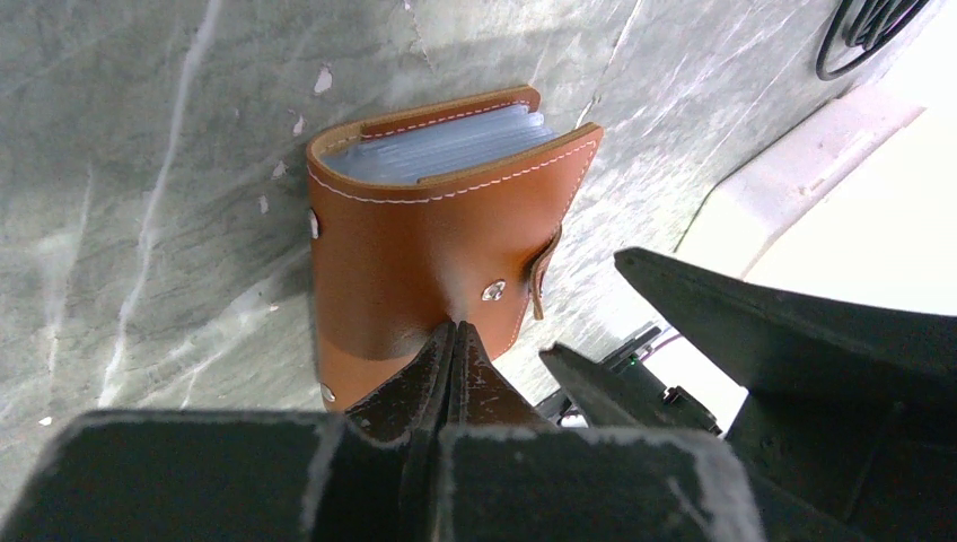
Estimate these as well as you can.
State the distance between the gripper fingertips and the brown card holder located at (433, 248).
4.5 centimetres
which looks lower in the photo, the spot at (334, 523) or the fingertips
the spot at (334, 523)
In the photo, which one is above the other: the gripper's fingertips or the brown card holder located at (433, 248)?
the brown card holder located at (433, 248)
